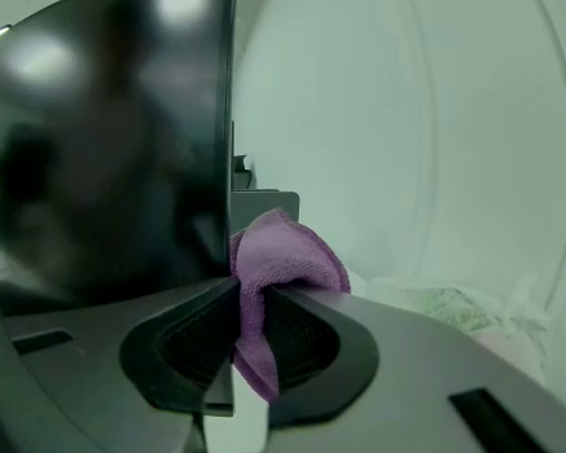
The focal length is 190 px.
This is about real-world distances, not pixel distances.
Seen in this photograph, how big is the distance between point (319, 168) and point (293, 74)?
0.668 m

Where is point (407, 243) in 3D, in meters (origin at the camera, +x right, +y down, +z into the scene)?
(0.342, 0.058, 0.517)

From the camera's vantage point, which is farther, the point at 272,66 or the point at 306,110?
the point at 272,66

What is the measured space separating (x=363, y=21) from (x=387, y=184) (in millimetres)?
588

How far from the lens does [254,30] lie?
5.200 ft

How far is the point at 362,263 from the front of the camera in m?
0.690

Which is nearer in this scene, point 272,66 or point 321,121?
point 321,121

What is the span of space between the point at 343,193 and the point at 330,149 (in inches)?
8.14

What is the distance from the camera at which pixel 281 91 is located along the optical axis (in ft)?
3.814

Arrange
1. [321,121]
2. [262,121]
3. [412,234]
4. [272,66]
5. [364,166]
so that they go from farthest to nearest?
1. [262,121]
2. [272,66]
3. [321,121]
4. [364,166]
5. [412,234]

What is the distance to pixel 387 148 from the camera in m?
0.536

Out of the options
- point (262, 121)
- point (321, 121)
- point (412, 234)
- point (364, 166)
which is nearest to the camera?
point (412, 234)

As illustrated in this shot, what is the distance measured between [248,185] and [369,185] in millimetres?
1594

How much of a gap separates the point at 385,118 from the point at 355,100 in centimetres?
16.4

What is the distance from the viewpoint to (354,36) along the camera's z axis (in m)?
0.509

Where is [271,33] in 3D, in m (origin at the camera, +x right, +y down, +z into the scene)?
(-0.039, -1.645, 1.182)

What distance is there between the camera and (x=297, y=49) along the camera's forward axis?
0.881 meters

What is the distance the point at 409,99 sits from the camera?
42.2cm

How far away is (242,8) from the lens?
4.775 ft

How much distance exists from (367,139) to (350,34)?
1.421ft

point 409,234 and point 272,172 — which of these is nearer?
point 409,234

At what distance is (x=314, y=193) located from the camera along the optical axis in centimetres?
94.9

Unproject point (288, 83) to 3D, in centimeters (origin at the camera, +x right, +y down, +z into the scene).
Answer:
(6.1, -91.4, 105.9)
